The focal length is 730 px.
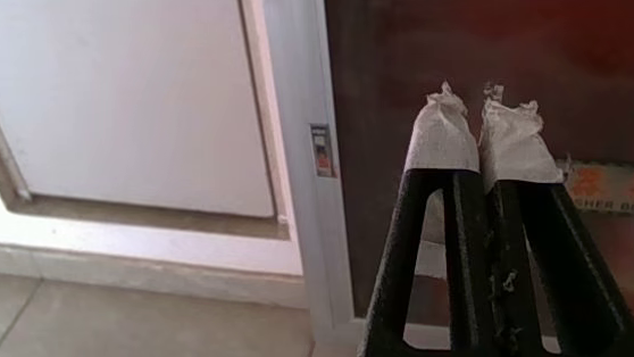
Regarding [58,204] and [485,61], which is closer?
[485,61]

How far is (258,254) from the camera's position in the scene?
145.2cm

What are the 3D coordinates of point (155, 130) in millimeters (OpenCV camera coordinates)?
(-277, -86, 1343)

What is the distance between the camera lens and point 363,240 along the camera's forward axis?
3.553ft

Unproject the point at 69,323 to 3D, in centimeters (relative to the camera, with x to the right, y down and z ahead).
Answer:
(-48.0, 28.5, 154.7)

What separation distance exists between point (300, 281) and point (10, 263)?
0.625 m

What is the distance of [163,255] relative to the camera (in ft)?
5.012

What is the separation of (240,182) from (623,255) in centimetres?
69.5

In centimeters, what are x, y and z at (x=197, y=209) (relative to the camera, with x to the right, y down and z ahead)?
(-22.2, 5.8, 146.1)

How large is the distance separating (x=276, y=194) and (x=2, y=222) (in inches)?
23.13

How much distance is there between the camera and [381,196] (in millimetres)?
1025

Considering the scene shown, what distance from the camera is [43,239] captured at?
157.8cm

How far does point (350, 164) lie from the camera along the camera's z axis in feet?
3.255

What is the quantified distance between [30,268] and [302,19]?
40.48 inches

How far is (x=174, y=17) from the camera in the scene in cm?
117.5

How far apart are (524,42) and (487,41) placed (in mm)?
41

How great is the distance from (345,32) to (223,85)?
42.6 centimetres

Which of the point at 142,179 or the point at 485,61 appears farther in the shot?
the point at 142,179

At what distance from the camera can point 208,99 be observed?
4.154 ft

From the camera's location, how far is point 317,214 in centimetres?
106.2
